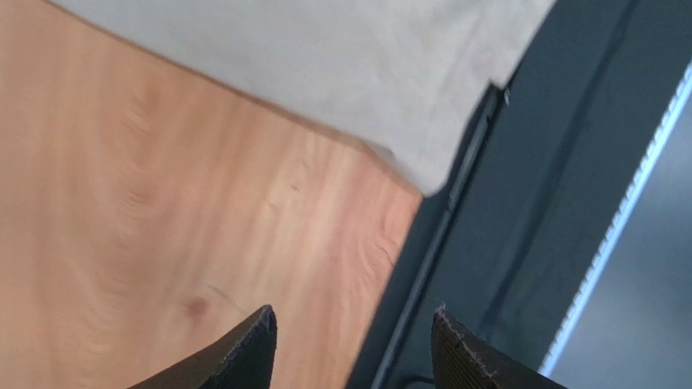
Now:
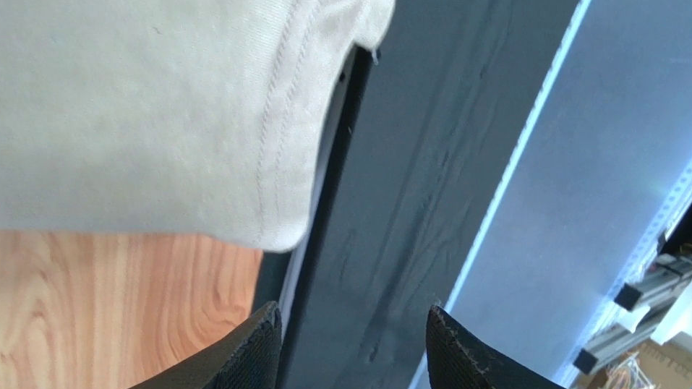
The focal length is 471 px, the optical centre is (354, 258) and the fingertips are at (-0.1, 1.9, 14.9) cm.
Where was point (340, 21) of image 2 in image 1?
[482, 65]
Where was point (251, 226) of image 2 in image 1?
[415, 160]
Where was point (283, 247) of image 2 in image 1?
[431, 191]
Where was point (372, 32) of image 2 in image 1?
[501, 75]
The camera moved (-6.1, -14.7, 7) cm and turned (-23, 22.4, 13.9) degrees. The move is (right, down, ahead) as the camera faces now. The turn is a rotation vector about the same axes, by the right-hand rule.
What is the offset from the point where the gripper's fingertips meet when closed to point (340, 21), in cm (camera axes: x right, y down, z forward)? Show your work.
In image 1: (482, 65)
Lens distortion: small
With the camera's turn undone = (482, 65) rotated by (23, -22.4, -13.9) degrees = (210, -224)
Parallax in y = -224 - 21 = -245 px
Pixels from centre = -224 - 258 = -482 px
Depth = (focal length * move down - pixels from centre * move ahead) / parallax = (471 * (-14.7) - (-482) * 7) / (-245) = (-6923.7 - (-3374)) / (-245) = -3549.7 / (-245) = 14.5 cm
Right of the camera = (x - centre x) * depth / focal length = (340 - 354) * 14.5 / 471 = -0.4 cm
Down from the camera = (y - centre y) * depth / focal length = (21 - 258) * 14.5 / 471 = -7.3 cm
From the fingertips = (right, down, depth) - fingertips = (-0.4, -7.3, 14.5) - (-0.1, 1.9, 14.9) = (-0.3, -9.2, -0.4) cm
Between the fingers? no
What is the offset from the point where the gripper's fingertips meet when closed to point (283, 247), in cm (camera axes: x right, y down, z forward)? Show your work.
In image 1: (431, 191)
Lens distortion: small
With the camera's turn undone = (431, 191) rotated by (23, -22.4, -13.9) degrees = (192, -27)
Parallax in y = -27 - 247 = -274 px
Pixels from centre = -27 - 258 = -285 px
Depth = (focal length * move down - pixels from centre * move ahead) / parallax = (471 * (-14.7) - (-285) * 7) / (-274) = (-6923.7 - (-1995)) / (-274) = -4928.7 / (-274) = 18.0 cm
Right of the camera = (x - centre x) * depth / focal length = (283 - 354) * 18.0 / 471 = -2.7 cm
Down from the camera = (y - centre y) * depth / focal length = (247 - 258) * 18.0 / 471 = -0.4 cm
From the fingertips = (right, down, depth) - fingertips = (-2.7, -0.4, 18.0) - (-0.1, 1.9, 14.9) = (-2.6, -2.3, 3.1) cm
Between the fingers? no
